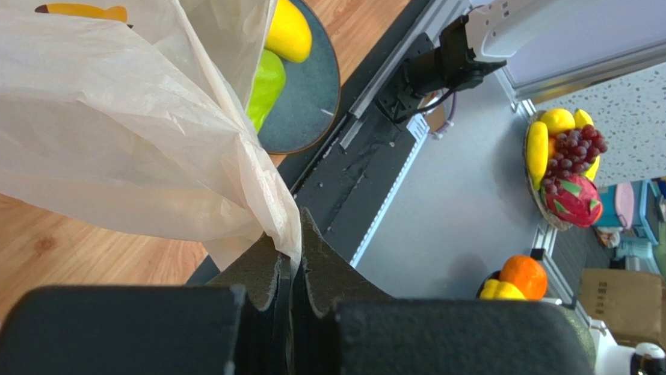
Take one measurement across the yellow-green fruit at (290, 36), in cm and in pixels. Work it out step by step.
Real span ≈ 5.6 cm
Edge pixels: (284, 58), (298, 10)
Span in the image = √((298 − 284)² + (58 − 10)²) = 50 px
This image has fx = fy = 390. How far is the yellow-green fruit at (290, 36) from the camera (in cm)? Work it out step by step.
Distance = focal length × real span / span in the image = 390 × 5.6 / 50 = 43.7 cm
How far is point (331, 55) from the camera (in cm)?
50.8
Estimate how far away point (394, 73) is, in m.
0.606
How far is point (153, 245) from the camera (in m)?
0.366
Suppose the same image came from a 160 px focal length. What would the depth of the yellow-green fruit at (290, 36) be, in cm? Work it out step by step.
Distance = focal length × real span / span in the image = 160 × 5.6 / 50 = 17.9 cm
